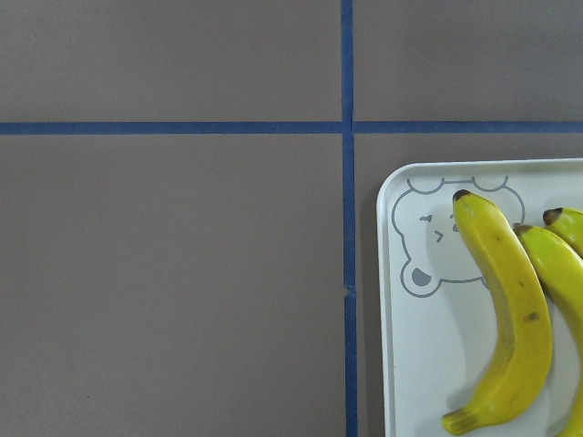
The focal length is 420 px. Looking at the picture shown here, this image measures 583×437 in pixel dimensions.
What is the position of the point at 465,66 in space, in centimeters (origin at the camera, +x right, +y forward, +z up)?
(14.5, 35.4, 13.0)

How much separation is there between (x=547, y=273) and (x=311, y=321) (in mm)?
187

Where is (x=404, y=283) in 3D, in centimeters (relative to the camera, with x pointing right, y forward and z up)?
(9.3, 35.0, -5.2)

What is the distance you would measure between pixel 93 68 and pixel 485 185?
1.100 feet

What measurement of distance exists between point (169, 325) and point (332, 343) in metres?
0.134

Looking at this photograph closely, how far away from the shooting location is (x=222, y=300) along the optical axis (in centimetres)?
34.5

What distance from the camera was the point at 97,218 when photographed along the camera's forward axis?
341 mm

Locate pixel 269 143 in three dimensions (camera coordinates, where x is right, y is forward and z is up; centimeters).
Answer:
(-1.9, 34.7, 6.4)

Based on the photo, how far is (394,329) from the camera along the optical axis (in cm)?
35.0

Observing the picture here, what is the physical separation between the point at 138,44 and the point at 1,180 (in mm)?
155

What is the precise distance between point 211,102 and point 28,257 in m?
0.192

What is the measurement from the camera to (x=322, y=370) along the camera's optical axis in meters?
0.348

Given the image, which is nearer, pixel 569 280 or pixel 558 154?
pixel 569 280

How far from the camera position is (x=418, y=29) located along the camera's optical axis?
352 mm

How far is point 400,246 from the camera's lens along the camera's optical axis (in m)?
0.350

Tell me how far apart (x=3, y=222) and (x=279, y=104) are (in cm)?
24.1

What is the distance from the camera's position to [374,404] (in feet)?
1.149

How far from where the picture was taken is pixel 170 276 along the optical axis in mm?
343

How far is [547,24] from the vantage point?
0.357m
